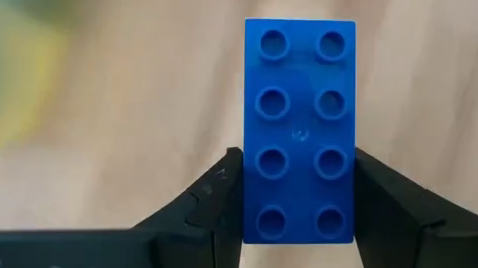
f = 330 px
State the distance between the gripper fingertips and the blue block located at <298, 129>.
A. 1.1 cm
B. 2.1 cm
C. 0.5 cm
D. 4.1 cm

B. 2.1 cm

